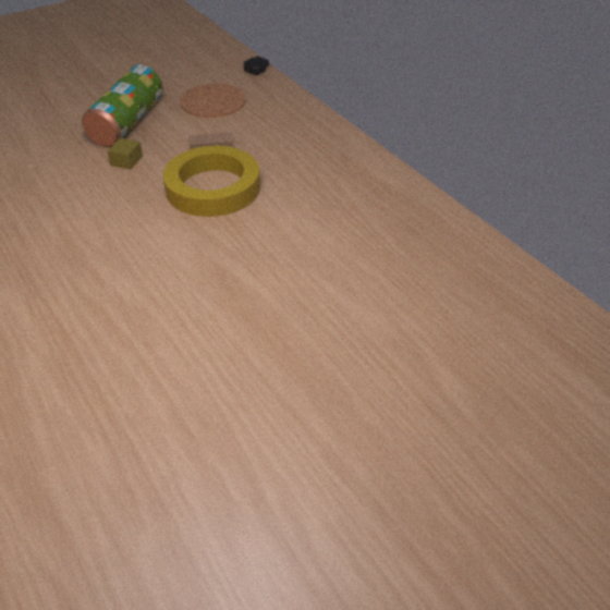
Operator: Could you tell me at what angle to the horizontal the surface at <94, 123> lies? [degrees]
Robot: 90°
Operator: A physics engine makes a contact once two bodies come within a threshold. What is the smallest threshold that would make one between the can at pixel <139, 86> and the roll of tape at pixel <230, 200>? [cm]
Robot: 9.3 centimetres
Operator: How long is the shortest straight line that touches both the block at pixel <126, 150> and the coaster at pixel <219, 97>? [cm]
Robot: 11.4 centimetres
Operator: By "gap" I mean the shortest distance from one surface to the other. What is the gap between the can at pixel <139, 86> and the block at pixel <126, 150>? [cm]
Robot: 0.6 centimetres
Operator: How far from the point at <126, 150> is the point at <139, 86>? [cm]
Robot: 11.8 centimetres
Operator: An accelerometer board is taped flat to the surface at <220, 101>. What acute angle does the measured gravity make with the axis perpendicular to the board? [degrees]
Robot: 0°
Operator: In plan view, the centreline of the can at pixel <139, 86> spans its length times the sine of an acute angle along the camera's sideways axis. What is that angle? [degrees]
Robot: 17°
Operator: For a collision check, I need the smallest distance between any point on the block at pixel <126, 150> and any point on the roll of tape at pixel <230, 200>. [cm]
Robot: 5.7 centimetres
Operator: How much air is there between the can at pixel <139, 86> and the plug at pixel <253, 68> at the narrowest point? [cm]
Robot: 13.6 centimetres
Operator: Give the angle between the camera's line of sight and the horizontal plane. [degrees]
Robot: 43°
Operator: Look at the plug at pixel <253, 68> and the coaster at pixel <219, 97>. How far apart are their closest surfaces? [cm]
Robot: 4.4 centimetres
